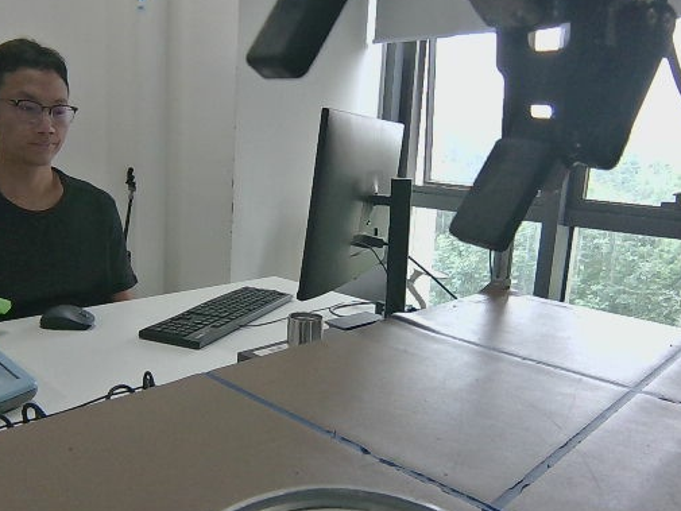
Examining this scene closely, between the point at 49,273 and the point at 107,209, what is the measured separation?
0.23 meters

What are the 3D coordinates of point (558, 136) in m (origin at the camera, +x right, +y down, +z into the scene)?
(0.115, -0.063, 0.338)

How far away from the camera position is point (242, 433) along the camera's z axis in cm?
63.6

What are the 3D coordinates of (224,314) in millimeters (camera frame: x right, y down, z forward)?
(-252, 129, 1353)

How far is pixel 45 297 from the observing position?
135.8 cm

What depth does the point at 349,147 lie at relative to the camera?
109.9cm

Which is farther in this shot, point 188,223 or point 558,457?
point 188,223

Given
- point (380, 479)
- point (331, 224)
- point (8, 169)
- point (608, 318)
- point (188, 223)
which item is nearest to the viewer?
point (380, 479)

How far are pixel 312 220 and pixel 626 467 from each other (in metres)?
0.58

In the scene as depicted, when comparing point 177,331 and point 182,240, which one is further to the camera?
point 182,240

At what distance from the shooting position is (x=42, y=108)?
1.27 meters

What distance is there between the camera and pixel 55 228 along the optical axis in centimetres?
137.7

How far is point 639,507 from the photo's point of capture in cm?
55.4

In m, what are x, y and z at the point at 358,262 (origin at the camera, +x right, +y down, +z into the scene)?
(0.035, 0.014, 1.261)

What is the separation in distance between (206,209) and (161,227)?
0.941 feet

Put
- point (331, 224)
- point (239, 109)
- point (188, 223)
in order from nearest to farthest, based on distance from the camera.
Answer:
point (331, 224) < point (239, 109) < point (188, 223)

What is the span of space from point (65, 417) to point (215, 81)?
1.95m

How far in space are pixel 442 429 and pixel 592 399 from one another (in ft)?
0.78

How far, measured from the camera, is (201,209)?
2505 mm

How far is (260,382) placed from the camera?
774mm

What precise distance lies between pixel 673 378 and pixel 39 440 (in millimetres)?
812

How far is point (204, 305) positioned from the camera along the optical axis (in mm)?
1424

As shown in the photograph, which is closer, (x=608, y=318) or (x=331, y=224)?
(x=331, y=224)
